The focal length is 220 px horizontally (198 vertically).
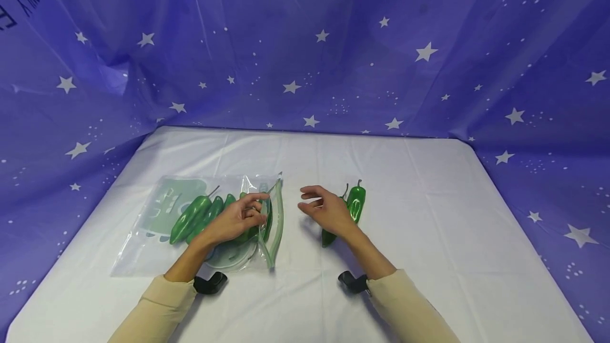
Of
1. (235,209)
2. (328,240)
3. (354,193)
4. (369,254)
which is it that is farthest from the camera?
(354,193)

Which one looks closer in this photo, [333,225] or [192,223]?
[333,225]

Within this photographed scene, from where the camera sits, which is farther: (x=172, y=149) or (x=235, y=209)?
(x=172, y=149)

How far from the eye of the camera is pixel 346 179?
602 millimetres

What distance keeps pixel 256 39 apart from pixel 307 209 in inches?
15.37

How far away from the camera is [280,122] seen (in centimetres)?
66.1

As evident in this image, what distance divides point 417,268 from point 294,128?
0.509m

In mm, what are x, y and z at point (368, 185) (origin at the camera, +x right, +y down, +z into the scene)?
(164, 39, 591)

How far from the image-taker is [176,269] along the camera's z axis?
34.9 centimetres

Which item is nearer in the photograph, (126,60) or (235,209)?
(235,209)

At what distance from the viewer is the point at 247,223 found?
40.2 cm

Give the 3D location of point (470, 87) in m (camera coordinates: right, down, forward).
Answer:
(0.426, -0.243, 0.578)

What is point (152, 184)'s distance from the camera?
560 mm

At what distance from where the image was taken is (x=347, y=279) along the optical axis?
1.301 ft

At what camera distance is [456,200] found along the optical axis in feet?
1.886

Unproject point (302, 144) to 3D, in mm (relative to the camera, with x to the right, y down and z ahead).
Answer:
(-12, -93, 690)

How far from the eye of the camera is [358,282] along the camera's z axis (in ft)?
1.267

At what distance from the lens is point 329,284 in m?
0.434

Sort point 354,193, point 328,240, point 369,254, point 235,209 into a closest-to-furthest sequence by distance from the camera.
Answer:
point 369,254 < point 235,209 < point 328,240 < point 354,193

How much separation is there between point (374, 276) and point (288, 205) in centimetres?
26.0

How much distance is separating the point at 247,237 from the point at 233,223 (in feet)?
0.285

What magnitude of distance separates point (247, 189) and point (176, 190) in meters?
0.174

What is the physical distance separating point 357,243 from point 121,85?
57.5 cm
